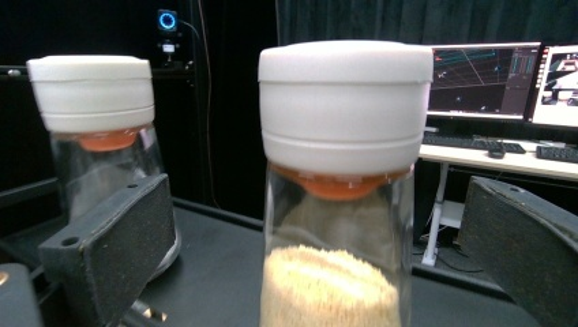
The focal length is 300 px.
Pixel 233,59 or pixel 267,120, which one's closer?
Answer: pixel 267,120
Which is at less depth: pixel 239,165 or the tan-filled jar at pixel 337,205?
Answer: the tan-filled jar at pixel 337,205
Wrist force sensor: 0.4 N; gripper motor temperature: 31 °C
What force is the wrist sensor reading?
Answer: 0.4 N
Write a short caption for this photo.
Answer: Gripper reaching for a lidded jar
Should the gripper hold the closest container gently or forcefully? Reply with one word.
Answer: Gently
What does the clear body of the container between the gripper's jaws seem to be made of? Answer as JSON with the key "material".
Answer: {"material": "glass or clear plastic"}
